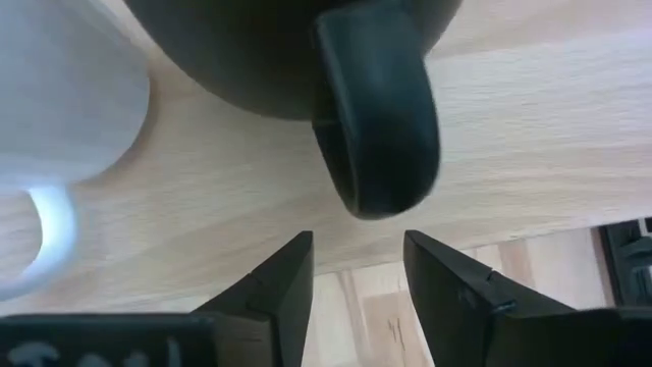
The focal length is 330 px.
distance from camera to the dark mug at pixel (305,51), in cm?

~7.0 cm

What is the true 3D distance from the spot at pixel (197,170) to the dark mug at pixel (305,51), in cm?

~9.8 cm

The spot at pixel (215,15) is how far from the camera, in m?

~0.065 m

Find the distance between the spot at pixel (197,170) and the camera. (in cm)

~14.9 cm

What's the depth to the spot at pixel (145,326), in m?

~0.035 m

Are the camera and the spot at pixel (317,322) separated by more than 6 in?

yep

